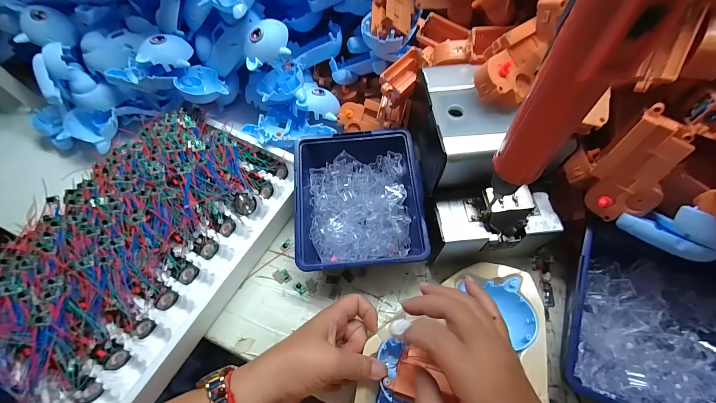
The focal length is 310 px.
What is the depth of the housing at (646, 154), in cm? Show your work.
Edges: (683, 125), (597, 215)
Physical size ≈ 10.8 cm
Size in pixels = √((683 - 597)² + (215 - 125)²) = 124 px
Distance from the camera = focal length · physical size / size in pixels = 310 · 10.8 / 124 = 27.0 cm
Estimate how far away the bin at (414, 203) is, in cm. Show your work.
Edges: (362, 132), (362, 266)
Physical size ≈ 16.3 cm
Size in pixels = 266 - 132 = 134 px
Distance from the camera = focal length · physical size / size in pixels = 310 · 16.3 / 134 = 37.7 cm
